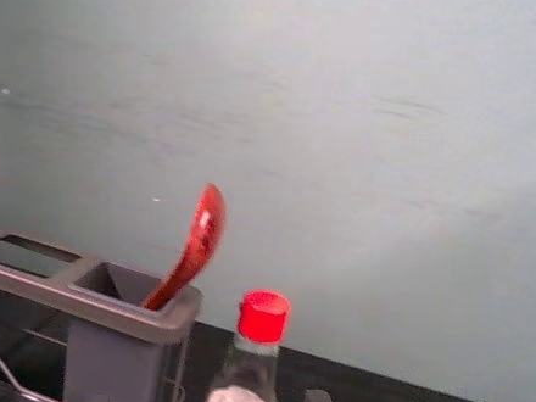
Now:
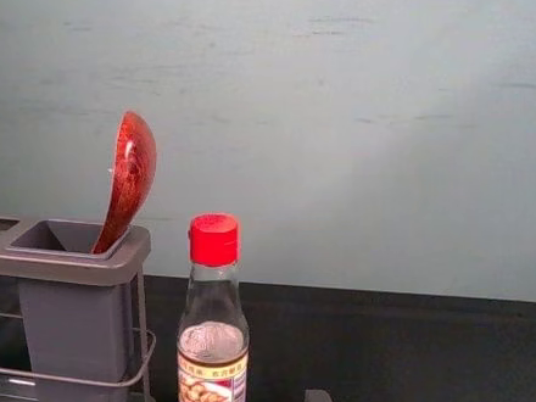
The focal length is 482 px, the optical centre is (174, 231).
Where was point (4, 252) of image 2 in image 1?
[65, 289]
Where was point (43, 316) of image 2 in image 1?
[87, 354]
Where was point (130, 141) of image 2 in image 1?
[207, 214]
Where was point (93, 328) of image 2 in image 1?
[132, 377]
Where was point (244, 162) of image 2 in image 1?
[287, 219]
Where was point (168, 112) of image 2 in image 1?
[224, 157]
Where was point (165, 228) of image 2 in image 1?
hidden
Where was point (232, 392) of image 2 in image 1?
out of view
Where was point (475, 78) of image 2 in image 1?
[535, 185]
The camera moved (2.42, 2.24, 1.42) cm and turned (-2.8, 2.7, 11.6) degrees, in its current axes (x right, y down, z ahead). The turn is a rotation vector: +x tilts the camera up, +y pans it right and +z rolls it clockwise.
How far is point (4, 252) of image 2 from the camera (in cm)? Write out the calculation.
Match in image 1: (65, 289)
Lens distortion: small
Without the rotation = (65, 289) rotated by (2.8, -2.7, -11.6) degrees = (53, 289)
Shift in x = 53 - 4 = 49 px
Pixels from centre = 53 - 174 = -121 px
Depth = (focal length * move right - pixels from centre * move ahead) / shift = (482 * 2.42 - (-121) * 1.42) / 49 = (1166.44 - (-171.82)) / 49 = 1338.26 / 49 = 27.3 cm
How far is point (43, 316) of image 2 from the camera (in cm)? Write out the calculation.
Match in image 1: (87, 354)
Lens distortion: small
Without the rotation = (87, 354) rotated by (2.8, -2.7, -11.6) degrees = (89, 347)
Shift in x = 89 - 43 = 46 px
Pixels from centre = 89 - 174 = -85 px
Depth = (focal length * move right - pixels from centre * move ahead) / shift = (482 * 2.42 - (-85) * 1.42) / 46 = (1166.44 - (-120.7)) / 46 = 1287.14 / 46 = 28.0 cm
